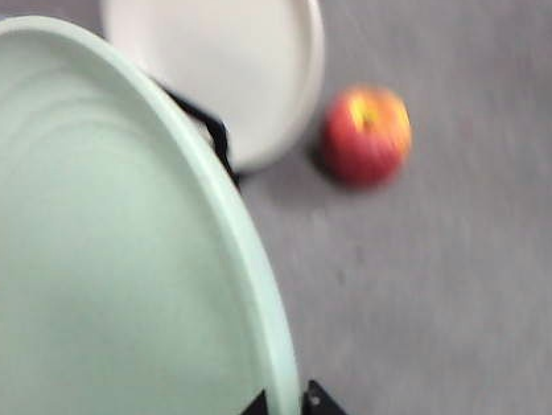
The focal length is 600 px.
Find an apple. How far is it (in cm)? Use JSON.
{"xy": [366, 142], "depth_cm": 45.7}
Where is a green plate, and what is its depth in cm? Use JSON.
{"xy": [87, 316], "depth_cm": 17.6}
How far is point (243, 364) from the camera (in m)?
0.141
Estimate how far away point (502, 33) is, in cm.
57.6
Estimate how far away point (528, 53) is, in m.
0.563
